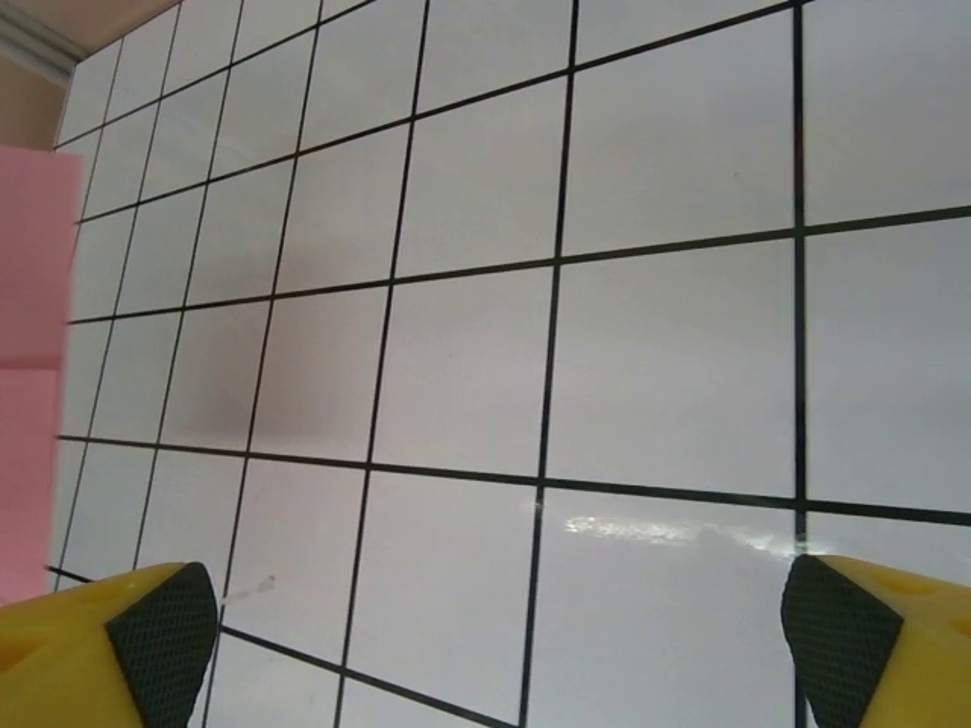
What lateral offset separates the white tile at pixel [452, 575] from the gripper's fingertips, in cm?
For the white tile at pixel [452, 575]: 1.7 cm left.
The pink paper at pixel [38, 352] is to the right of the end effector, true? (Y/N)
N
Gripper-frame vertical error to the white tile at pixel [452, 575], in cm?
In the end effector's frame, the vertical correction needed to align with the white tile at pixel [452, 575] is 13.2 cm down.
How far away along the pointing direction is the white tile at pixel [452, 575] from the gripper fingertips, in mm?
The white tile at pixel [452, 575]: 133 mm.
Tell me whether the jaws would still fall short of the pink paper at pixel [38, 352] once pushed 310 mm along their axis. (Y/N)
N
